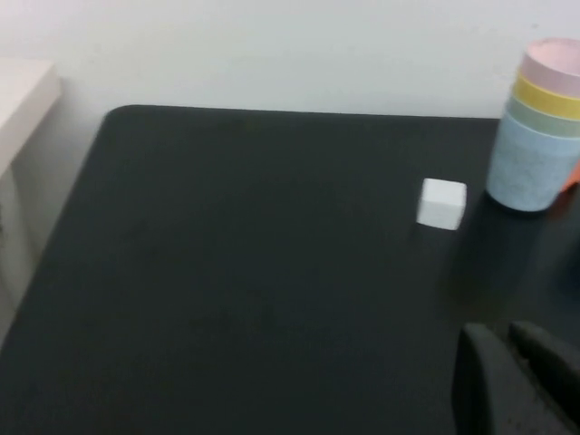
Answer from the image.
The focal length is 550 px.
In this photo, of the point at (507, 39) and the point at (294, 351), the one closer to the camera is the point at (294, 351).
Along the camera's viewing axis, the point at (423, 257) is 45cm out.
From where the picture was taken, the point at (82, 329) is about 37cm away.
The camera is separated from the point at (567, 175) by 48cm.
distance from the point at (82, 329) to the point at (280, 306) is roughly 14cm
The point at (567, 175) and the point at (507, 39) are 19cm apart.
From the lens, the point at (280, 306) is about 40cm away.
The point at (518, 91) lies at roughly 45cm from the camera.
